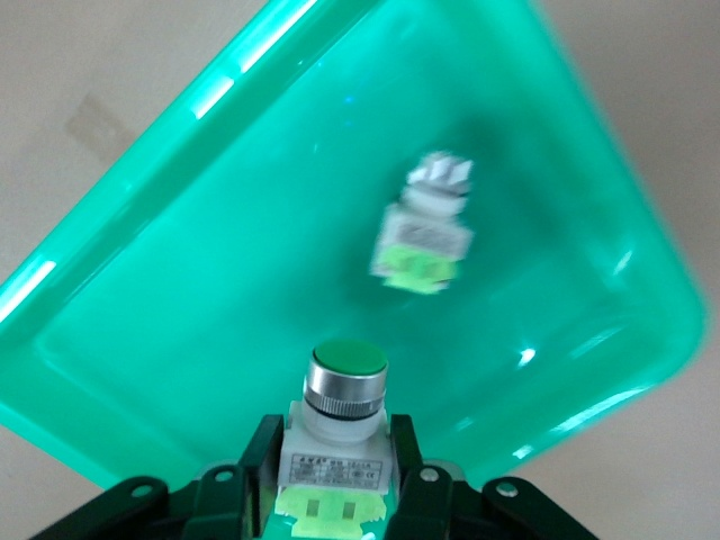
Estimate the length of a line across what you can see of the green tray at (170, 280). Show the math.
Physical size ≈ 30.4 cm
Opposite edges: (41, 244), (670, 242)
Size in pixels = √((670 - 41)² + (244 - 242)²) = 629 px
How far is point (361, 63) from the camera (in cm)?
19.3
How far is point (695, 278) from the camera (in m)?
0.247
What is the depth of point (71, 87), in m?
0.196
